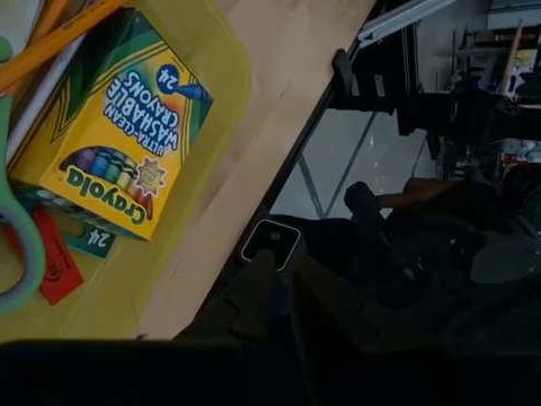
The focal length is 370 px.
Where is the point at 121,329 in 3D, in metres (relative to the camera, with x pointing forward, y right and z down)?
(0.230, -0.097, 0.082)

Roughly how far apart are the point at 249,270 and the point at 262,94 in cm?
25.2

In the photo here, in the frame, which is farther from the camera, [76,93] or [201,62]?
[201,62]

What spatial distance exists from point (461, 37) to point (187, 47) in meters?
4.634

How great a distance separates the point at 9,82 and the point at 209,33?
11.1 centimetres

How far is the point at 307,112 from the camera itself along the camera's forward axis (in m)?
0.386

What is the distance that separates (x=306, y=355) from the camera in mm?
85

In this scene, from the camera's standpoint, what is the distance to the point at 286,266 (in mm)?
301

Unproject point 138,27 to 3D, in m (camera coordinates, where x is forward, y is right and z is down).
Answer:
(0.174, -0.065, -0.085)

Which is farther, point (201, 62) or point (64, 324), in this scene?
point (201, 62)

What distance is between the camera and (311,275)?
0.281ft

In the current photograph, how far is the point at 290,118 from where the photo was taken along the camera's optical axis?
36.1cm

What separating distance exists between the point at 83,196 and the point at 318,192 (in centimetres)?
201.2

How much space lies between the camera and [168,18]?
0.677 feet

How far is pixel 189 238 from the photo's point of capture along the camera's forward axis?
27.2 cm

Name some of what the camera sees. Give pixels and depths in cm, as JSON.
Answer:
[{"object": "crayon box", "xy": [115, 135], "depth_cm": 17.4}, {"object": "small red block", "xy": [55, 254], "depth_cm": 17.5}]

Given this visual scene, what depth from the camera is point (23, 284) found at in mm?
146

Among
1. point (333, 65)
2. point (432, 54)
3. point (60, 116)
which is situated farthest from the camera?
point (432, 54)
